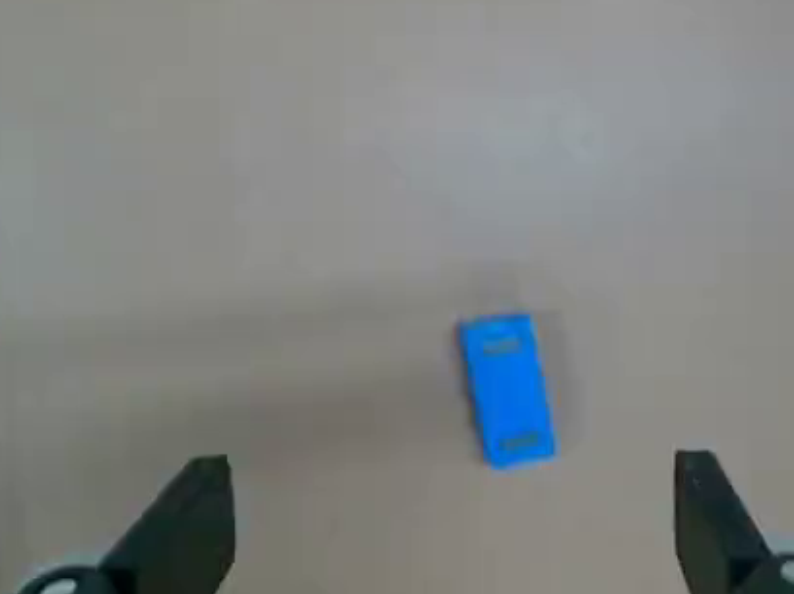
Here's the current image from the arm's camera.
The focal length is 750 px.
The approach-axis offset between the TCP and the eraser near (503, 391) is 0.388 m.
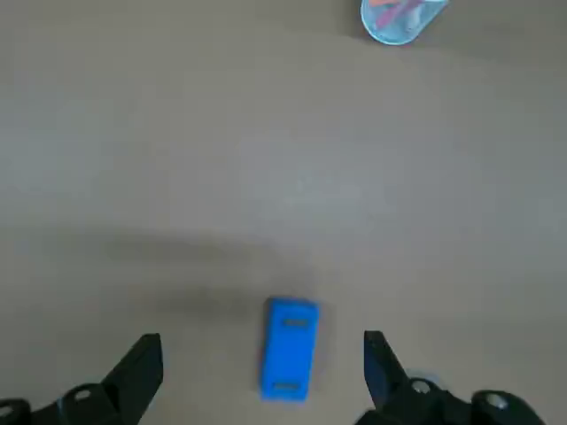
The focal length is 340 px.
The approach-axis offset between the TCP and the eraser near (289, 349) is 0.209 m.
